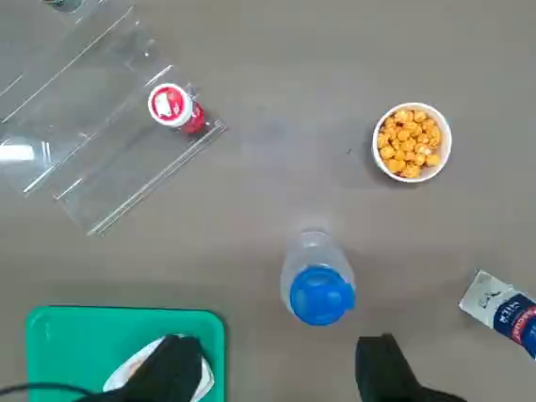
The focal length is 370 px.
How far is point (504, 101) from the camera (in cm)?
59.3
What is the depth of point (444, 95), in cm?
59.1
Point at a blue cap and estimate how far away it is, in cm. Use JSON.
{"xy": [321, 296], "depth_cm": 37.0}
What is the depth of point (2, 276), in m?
0.62
